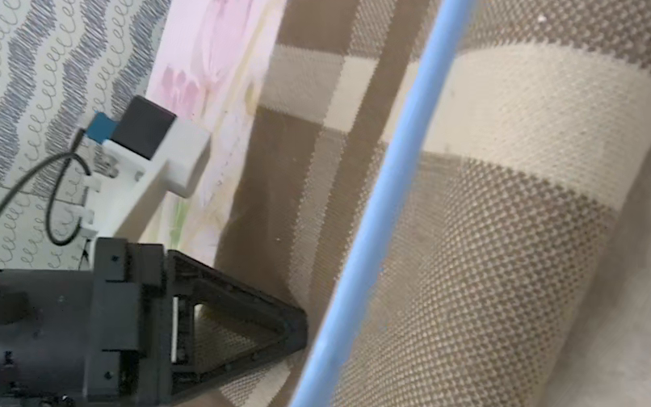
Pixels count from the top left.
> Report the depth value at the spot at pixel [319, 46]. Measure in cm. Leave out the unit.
30.0
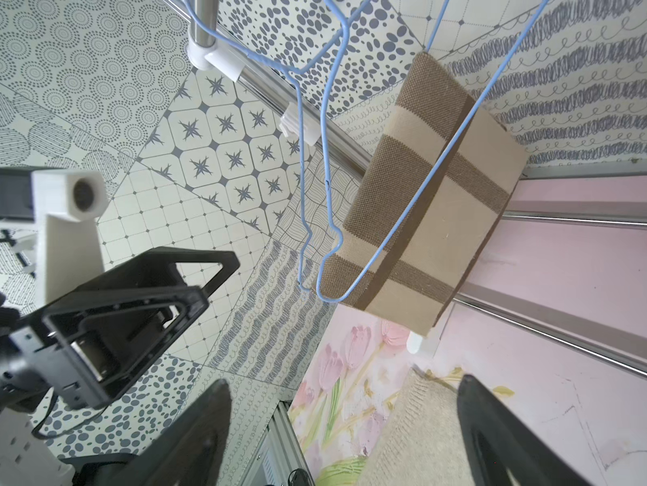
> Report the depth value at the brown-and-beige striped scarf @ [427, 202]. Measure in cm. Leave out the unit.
34.4
